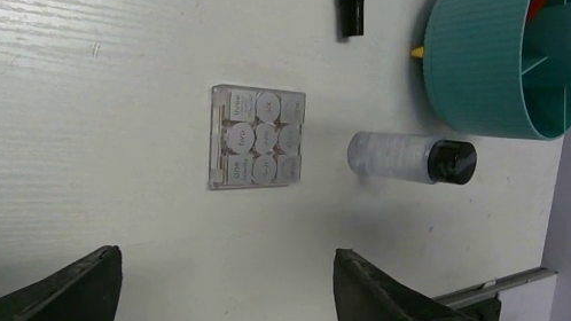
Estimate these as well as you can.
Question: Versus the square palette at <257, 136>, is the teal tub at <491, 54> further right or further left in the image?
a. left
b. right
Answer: b

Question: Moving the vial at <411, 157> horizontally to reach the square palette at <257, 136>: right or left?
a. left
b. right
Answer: a

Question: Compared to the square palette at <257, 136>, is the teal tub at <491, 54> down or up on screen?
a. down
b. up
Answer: b

